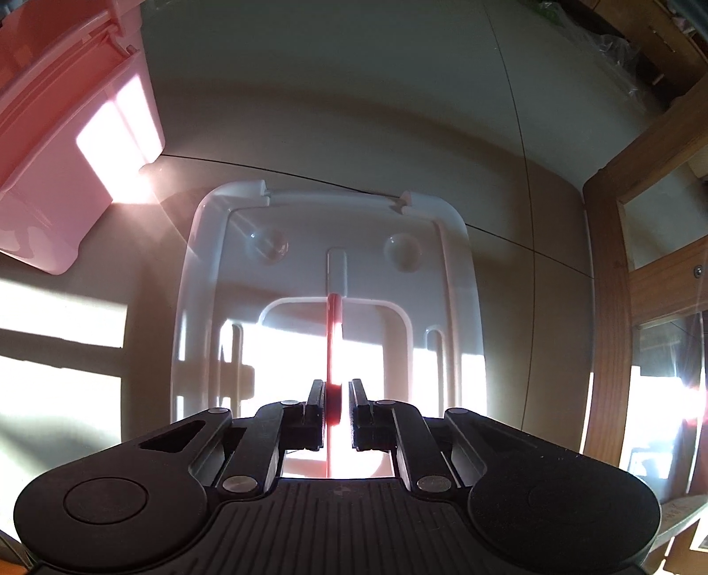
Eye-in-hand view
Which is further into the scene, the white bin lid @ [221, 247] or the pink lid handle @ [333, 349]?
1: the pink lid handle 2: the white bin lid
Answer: 2: the white bin lid
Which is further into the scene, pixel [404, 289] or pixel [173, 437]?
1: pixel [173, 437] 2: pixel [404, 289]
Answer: 2: pixel [404, 289]
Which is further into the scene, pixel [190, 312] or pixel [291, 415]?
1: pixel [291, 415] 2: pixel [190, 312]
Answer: 2: pixel [190, 312]
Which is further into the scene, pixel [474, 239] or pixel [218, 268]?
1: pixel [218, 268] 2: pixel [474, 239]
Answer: 2: pixel [474, 239]
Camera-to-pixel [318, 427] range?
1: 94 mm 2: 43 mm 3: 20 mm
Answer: 1: 94 mm
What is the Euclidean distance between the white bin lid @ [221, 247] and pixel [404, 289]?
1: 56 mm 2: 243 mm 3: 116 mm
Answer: 3: 116 mm
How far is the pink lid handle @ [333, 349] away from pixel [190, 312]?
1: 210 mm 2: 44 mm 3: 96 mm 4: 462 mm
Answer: 3: 96 mm
